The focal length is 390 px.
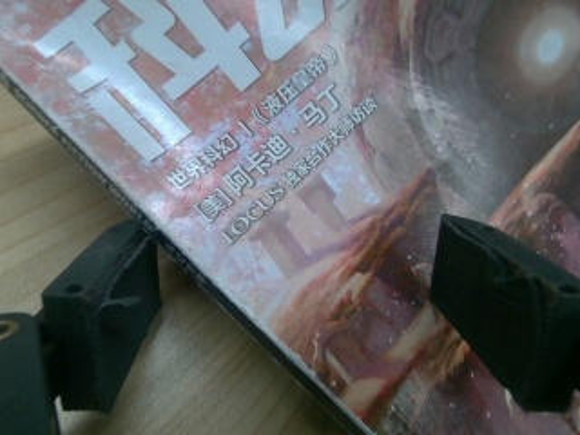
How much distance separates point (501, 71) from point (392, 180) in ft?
0.182

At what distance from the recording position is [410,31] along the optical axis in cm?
12.1

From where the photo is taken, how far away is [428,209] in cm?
10.3

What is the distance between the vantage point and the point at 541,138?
117mm

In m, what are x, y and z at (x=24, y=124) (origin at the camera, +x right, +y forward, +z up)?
(-0.089, 0.124, 0.031)

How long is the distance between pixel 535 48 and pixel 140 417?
6.08 inches

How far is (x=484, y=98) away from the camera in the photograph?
12.1 cm

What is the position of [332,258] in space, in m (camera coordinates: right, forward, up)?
(0.010, 0.093, -0.009)

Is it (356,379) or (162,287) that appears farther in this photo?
(162,287)

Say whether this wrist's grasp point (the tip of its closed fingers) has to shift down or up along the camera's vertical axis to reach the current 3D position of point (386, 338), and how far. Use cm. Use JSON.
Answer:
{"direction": "down", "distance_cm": 1.9}

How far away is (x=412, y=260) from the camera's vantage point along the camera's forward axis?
9.7 cm

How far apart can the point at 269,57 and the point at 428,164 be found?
50 mm

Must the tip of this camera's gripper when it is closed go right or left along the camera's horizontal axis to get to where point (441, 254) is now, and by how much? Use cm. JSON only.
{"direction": "right", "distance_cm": 3.4}

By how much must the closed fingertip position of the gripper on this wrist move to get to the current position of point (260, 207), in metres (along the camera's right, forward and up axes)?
(-0.006, -0.024, 0.010)

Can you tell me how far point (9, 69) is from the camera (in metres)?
0.075

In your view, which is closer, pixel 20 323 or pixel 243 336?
pixel 20 323

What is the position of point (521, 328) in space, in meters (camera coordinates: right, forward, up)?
(0.038, 0.068, -0.018)

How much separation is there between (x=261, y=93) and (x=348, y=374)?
68 millimetres

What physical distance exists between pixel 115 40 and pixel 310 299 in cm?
7.3

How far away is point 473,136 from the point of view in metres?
0.115

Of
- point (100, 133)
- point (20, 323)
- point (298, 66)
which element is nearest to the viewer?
point (20, 323)

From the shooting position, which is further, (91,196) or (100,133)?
(91,196)

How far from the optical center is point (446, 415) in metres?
0.085

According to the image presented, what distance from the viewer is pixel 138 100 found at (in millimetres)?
85

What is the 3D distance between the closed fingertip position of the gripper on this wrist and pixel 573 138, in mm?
85

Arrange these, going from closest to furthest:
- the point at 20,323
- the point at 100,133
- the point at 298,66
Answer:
the point at 20,323
the point at 100,133
the point at 298,66
